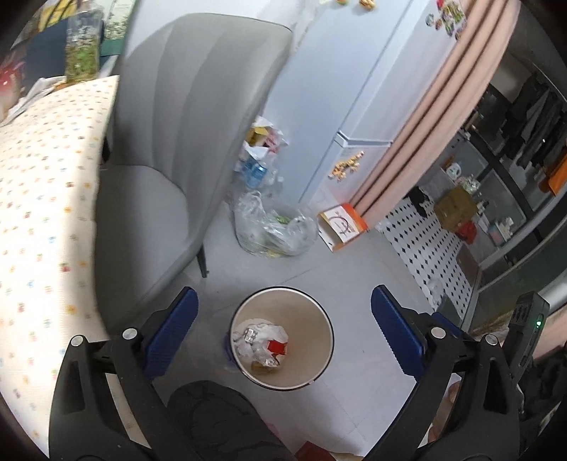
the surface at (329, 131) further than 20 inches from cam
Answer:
yes
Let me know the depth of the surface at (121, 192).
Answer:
~18.1 inches
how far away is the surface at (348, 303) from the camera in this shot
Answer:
~40.3 inches
